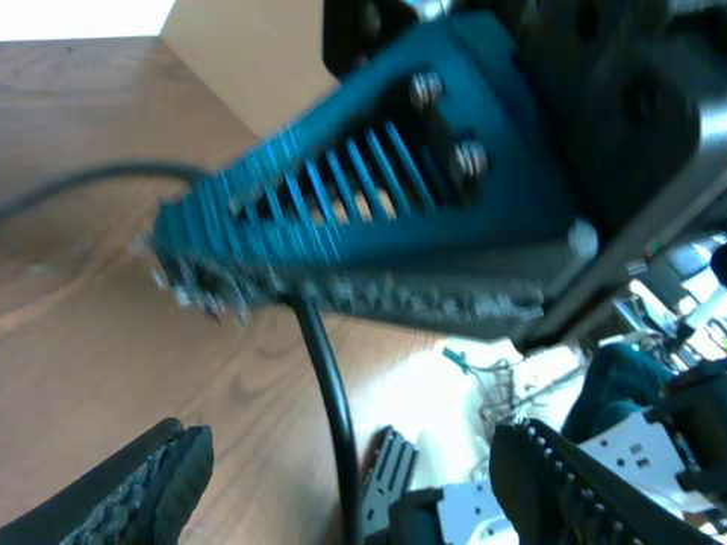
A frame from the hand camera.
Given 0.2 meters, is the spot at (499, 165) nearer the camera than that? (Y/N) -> Y
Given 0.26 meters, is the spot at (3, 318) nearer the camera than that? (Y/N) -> N
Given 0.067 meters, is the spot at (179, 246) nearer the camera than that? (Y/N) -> N
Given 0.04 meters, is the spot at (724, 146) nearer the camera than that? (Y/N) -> N
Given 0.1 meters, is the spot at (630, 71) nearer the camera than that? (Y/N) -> Y
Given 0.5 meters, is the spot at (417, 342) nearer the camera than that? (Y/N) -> N
